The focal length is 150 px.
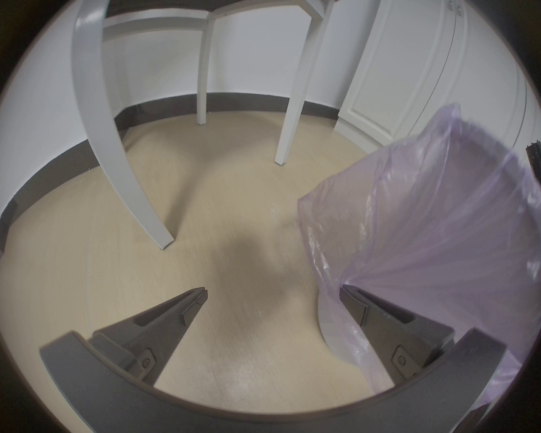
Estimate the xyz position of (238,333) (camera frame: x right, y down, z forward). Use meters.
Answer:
(-0.039, 0.146, 0.152)

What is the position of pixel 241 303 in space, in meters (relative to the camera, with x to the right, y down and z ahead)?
(-0.038, 0.114, 0.176)

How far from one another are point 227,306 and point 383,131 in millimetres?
875

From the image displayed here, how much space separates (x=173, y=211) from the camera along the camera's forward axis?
23.5 cm

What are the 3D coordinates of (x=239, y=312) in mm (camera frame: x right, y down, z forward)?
(-40, 123, 168)

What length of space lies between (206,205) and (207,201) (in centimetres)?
1.1

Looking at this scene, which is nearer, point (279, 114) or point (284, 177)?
point (284, 177)

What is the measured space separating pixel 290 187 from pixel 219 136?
0.302 m

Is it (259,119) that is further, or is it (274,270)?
(259,119)

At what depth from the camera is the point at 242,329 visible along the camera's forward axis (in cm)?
15.6

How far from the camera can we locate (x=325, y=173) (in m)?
0.412

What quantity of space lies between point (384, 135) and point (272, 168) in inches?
24.56

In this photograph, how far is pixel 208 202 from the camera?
0.263m

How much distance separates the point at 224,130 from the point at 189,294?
534 mm

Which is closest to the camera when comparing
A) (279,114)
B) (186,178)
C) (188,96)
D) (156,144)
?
(186,178)

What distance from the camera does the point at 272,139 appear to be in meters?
0.476

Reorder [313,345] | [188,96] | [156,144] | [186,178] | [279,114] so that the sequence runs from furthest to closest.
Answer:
[279,114], [188,96], [156,144], [186,178], [313,345]

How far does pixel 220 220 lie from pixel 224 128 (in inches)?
16.00

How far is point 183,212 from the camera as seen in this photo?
0.239 meters

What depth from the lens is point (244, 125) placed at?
0.520 metres

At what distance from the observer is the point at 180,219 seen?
9.04 inches

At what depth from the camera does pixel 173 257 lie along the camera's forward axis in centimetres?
18.9

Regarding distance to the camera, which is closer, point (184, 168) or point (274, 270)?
point (274, 270)
